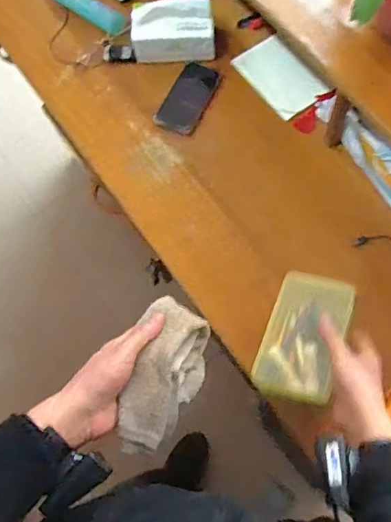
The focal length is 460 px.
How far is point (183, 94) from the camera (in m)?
0.874
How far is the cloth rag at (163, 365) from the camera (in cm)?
55.1
